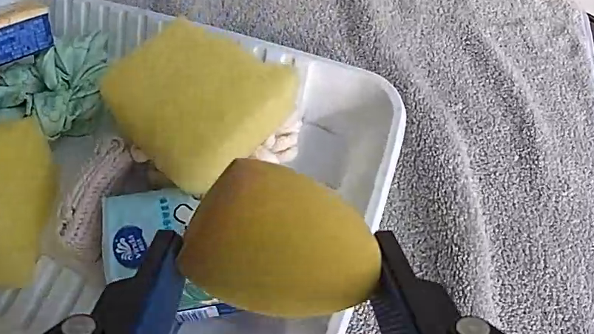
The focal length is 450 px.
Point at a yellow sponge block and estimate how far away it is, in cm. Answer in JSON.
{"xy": [191, 98], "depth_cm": 17.6}
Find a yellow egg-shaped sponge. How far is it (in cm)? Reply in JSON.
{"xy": [273, 242], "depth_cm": 9.7}
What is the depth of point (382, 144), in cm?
20.1
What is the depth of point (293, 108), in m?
0.188
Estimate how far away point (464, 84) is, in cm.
26.3
